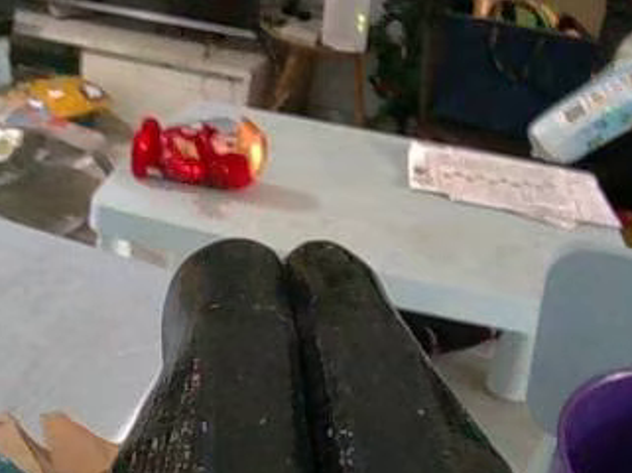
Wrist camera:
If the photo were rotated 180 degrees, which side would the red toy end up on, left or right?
right
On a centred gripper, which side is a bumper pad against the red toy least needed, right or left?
right
